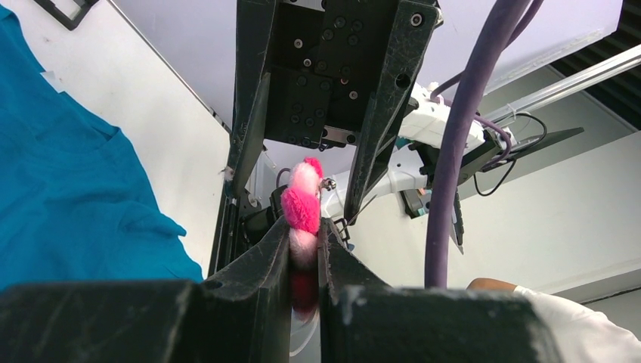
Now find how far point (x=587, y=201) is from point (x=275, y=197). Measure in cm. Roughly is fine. roughly 256 cm
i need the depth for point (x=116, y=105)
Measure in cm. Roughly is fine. The camera is 45 cm from point (x=116, y=105).
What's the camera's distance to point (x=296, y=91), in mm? Somewhere near 209 mm.
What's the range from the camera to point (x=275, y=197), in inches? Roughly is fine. It's roughly 23 in from the lens.
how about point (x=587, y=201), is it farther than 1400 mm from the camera Yep.
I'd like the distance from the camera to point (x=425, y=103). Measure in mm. Its depth is about 379 mm.
